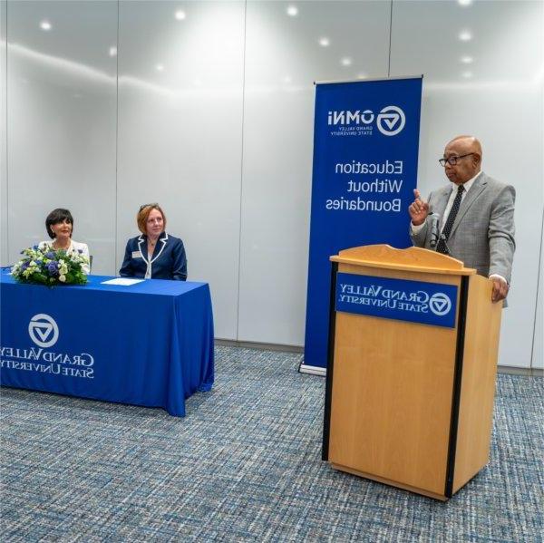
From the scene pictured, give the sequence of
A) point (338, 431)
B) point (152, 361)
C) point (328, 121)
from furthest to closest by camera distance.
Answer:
point (328, 121) → point (152, 361) → point (338, 431)

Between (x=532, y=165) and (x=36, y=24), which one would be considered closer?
(x=532, y=165)

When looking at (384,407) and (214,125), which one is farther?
(214,125)

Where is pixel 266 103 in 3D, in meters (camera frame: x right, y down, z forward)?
(-0.05, -1.56, 5.34)

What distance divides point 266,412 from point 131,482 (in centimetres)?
124

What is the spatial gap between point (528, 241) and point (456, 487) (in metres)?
2.77

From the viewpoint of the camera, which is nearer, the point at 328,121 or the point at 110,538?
the point at 110,538

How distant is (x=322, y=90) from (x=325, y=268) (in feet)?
4.74

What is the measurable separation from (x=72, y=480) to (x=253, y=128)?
3582 millimetres

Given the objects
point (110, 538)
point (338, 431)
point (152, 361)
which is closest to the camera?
point (110, 538)

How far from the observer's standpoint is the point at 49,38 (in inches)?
233

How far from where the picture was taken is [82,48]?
5816 mm

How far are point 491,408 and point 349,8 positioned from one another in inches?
144

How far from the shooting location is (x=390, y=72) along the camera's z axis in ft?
16.4

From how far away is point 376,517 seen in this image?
8.45 ft

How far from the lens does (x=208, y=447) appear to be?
328cm

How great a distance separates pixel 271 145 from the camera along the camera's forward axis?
17.6 feet

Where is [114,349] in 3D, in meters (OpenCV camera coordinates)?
(-1.05, 0.52, 3.83)

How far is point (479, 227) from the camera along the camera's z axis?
10.4 ft

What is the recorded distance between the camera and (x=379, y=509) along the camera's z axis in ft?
8.65

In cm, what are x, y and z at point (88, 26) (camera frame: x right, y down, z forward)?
(-184, -246, 577)

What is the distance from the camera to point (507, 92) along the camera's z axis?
15.7 feet

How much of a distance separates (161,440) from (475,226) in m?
2.17
